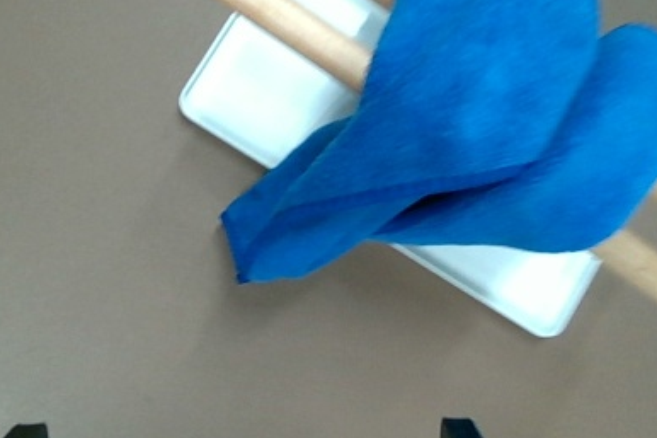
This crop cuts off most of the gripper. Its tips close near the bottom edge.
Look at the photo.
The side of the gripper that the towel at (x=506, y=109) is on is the right.
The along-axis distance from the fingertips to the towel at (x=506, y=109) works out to 5.5 centimeters.
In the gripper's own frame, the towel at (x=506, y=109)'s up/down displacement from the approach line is 8.2 centimeters up.
